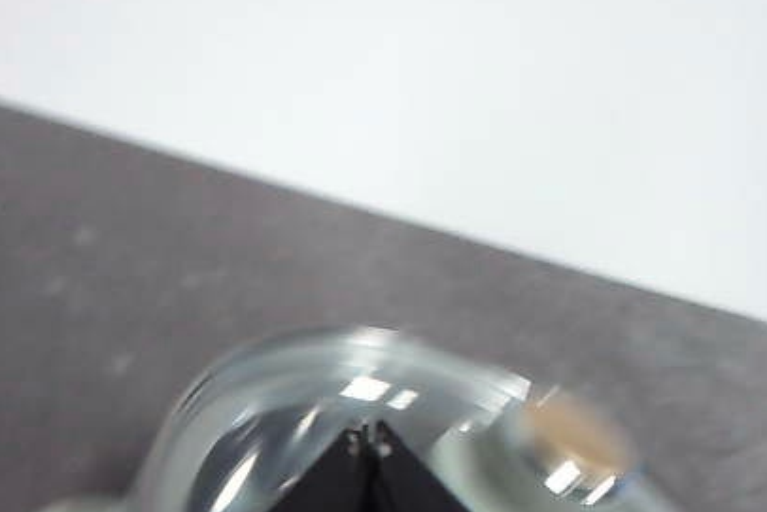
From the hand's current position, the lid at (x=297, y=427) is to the left.
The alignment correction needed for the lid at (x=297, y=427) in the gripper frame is 2.8 centimeters left and 10.7 centimeters down.
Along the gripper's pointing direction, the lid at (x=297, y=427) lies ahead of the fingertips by 18.8 centimeters.
